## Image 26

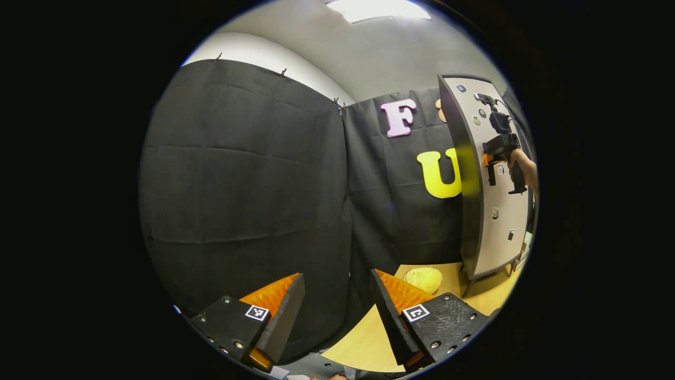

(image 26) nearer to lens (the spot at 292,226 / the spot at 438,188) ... the spot at 438,188
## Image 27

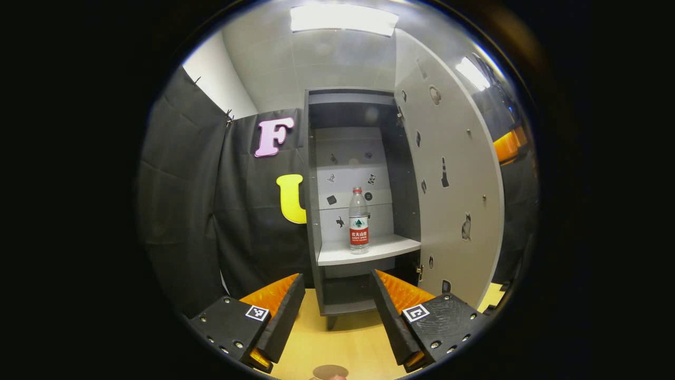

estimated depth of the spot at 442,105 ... 295mm
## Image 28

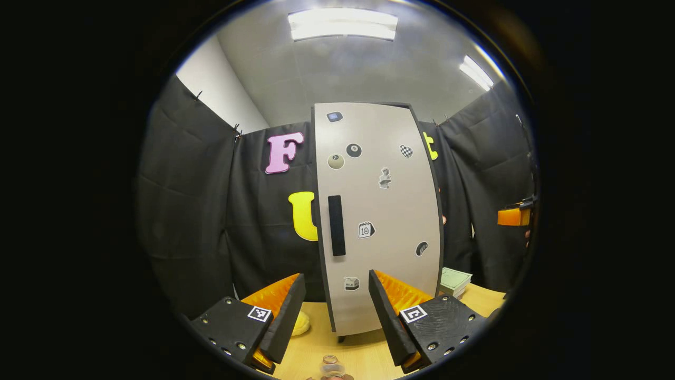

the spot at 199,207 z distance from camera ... 796mm
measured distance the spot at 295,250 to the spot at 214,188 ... 738mm
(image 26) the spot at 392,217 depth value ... 892mm
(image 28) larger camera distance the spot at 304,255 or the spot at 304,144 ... the spot at 304,144
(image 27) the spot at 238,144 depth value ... 990mm
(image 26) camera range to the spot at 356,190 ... 1048mm
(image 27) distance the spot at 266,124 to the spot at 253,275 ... 1148mm
